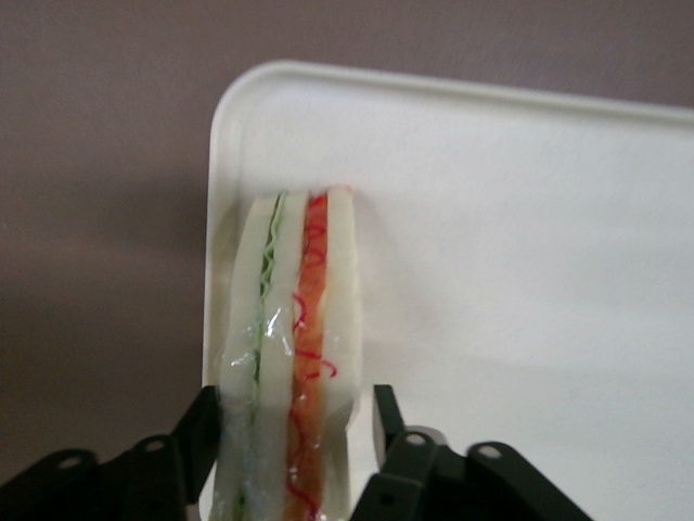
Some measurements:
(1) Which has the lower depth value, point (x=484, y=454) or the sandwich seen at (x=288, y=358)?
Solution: Should be point (x=484, y=454).
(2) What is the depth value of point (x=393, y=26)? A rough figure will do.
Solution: 188 millimetres, roughly.
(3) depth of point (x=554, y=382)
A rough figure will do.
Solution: Roughly 221 millimetres.
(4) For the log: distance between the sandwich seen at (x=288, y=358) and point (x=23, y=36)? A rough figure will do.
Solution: They're about 199 millimetres apart.
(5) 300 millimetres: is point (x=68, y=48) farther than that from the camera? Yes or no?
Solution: no
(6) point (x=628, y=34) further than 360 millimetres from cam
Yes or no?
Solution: no
